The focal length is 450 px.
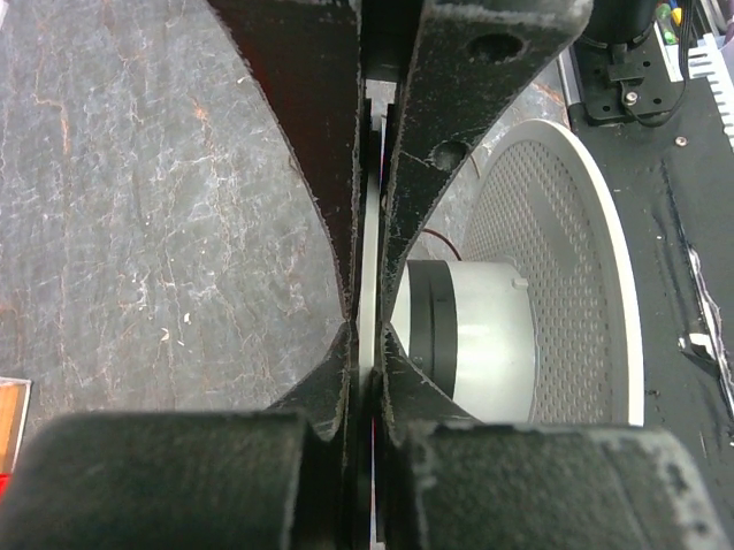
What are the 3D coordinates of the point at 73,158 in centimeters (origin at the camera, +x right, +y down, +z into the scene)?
(-33.3, -13.2, 51.2)

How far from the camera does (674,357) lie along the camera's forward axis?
1.021ft

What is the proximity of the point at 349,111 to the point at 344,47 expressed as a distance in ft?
0.051

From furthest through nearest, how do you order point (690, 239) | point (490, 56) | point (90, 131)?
1. point (90, 131)
2. point (690, 239)
3. point (490, 56)

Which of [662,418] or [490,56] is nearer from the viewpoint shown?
[490,56]

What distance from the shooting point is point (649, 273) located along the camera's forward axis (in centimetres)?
33.4

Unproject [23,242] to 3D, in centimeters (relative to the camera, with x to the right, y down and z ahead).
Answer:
(-36.8, -3.5, 48.5)

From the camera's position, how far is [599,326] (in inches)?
4.69

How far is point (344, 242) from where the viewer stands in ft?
0.391

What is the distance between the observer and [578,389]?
129 mm

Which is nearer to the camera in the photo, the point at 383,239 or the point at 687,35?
the point at 383,239

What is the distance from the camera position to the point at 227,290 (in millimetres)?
409

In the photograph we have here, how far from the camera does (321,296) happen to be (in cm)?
38.7

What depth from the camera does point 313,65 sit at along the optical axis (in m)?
0.068

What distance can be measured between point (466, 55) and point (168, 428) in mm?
60

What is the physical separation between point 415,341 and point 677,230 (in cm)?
28.9

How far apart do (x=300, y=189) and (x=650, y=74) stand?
32.2 centimetres

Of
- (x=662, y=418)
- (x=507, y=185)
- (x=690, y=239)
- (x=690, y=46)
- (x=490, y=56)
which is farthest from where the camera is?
(x=690, y=46)

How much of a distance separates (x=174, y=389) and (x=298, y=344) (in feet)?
0.382

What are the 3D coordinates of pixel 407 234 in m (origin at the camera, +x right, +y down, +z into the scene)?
(0.011, -0.011, 0.118)

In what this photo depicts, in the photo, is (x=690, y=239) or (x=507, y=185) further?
(x=690, y=239)

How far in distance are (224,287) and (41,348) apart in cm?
19.3

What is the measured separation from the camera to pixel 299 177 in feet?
1.425
